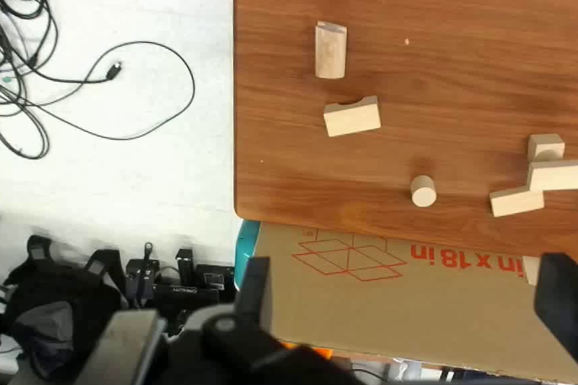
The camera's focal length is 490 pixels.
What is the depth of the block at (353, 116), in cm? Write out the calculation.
True size ≈ 6.2 cm
Opposite edges: (325, 122), (378, 111)
Size in pixels = √((378 − 325)² + (122 − 111)²) = 54 px
Distance from the camera = focal length × true size ÷ size in pixels = 490 × 6.2 ÷ 54 = 56.3 cm
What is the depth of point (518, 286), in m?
0.658
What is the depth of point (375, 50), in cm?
53.8
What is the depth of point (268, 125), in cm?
60.1
